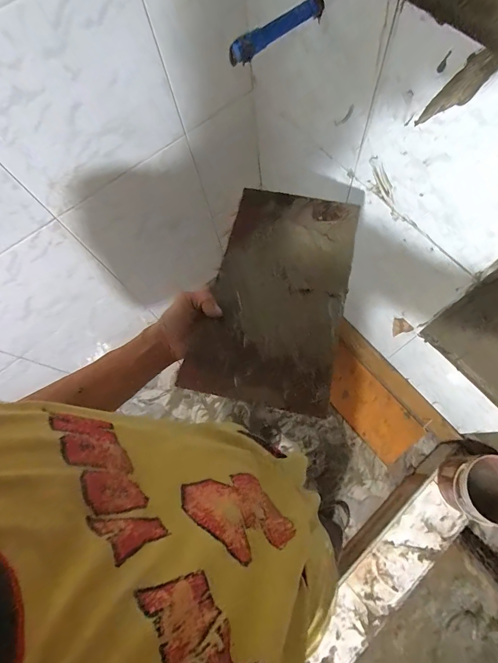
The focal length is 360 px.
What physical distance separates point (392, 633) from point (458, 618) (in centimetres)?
19.9

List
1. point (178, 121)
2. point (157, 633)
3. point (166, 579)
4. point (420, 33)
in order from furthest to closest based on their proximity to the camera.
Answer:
point (178, 121) > point (420, 33) > point (166, 579) > point (157, 633)

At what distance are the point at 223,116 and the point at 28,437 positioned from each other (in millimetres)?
752

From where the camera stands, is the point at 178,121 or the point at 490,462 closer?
the point at 178,121

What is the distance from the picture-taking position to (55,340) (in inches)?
38.33

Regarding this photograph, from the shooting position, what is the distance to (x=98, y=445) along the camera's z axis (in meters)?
0.285

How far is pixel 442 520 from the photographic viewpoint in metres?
1.099

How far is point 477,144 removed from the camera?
428 mm

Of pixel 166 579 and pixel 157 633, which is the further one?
pixel 166 579

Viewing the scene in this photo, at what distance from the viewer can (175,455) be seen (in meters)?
0.368

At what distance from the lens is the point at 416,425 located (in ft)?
4.131

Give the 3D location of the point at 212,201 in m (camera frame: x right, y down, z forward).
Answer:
(-0.091, -0.343, 0.933)

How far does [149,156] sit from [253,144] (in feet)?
0.873

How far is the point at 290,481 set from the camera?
511 millimetres

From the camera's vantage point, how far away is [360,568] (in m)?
1.095

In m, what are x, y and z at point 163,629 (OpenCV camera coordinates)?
(-0.043, 0.153, 0.202)

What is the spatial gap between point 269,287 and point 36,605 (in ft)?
1.386

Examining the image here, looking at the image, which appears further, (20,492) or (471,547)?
(471,547)

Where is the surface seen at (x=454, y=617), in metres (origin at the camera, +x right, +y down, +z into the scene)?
(0.602, 0.824, 1.066)

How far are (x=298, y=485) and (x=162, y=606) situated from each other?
34.6 centimetres

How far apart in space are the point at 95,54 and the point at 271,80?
0.346 metres

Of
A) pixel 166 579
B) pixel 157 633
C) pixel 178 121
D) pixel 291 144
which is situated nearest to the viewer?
pixel 157 633

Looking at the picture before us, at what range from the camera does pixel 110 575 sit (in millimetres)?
205
